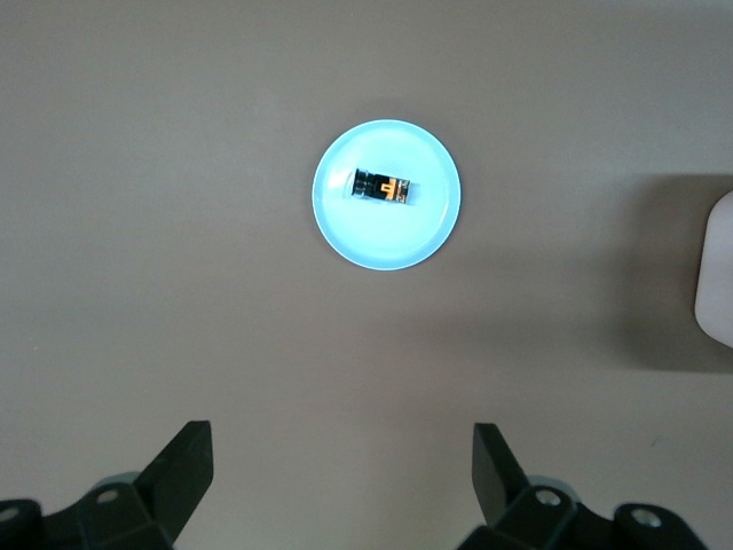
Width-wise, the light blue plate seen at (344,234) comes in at 7.4 in.
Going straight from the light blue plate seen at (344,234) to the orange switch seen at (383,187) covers 3.3 in.
